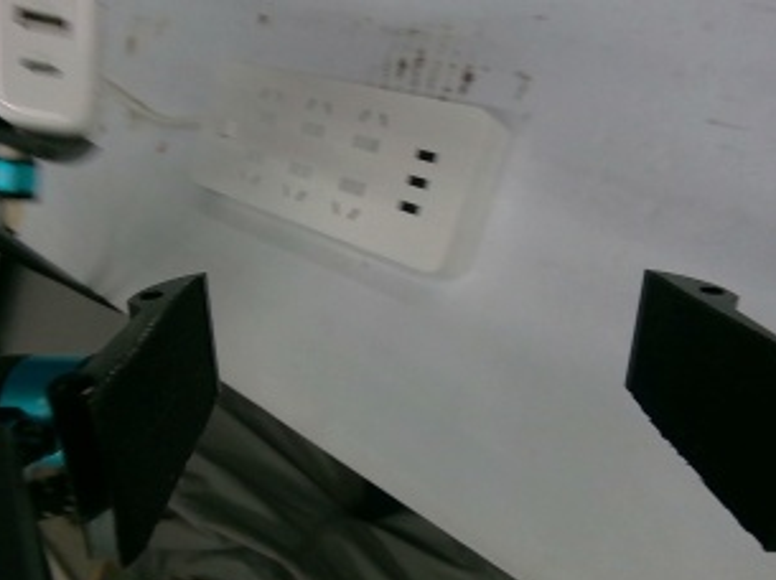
estimated width of the power strip at (367,161) - 3.3 in.
the power strip at (367,161) distance to camera - 12.3 in.
